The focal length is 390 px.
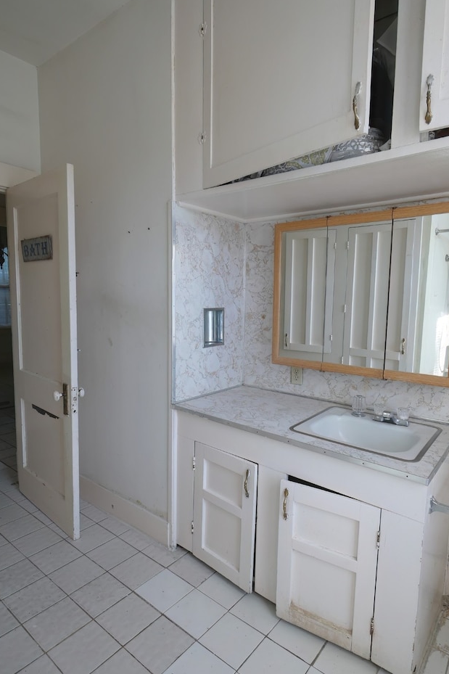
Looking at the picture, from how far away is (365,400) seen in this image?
184 cm

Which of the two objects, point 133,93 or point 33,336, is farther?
point 33,336

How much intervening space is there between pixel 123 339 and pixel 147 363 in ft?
0.75

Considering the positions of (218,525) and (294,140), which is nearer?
(294,140)

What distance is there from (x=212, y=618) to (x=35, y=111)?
117 inches

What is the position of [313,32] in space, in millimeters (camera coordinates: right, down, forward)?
(282, -962, 1227)

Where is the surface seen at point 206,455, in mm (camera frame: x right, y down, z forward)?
(-85, 552, 1805)

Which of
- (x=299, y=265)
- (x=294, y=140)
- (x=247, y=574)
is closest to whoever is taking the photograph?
(x=294, y=140)

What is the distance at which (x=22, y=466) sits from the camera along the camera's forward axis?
2.51m

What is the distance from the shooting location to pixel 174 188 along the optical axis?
1826 mm

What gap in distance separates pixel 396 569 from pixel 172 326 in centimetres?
131

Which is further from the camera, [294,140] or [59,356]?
[59,356]

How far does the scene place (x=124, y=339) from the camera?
214 cm

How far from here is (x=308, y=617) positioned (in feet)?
4.82

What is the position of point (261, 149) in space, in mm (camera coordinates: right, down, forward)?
(134, -681, 1411)

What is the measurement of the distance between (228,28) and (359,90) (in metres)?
0.72

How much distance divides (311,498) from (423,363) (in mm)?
736

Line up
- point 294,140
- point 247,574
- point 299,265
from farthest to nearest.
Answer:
point 299,265 > point 247,574 > point 294,140

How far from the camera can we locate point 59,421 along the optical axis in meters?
2.09

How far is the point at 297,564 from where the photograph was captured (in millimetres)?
1483

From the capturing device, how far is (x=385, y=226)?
170 cm

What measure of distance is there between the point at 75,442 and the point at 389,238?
182 cm

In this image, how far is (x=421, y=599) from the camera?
4.13 feet
